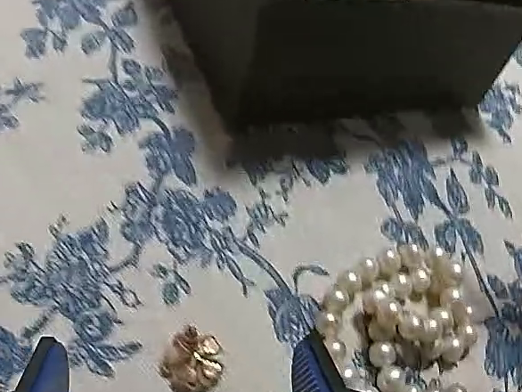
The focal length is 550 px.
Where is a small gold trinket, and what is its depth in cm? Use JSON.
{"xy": [193, 361], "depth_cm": 13.9}
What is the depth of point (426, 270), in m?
0.156
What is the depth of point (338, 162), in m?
0.187
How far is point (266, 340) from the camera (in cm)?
14.6
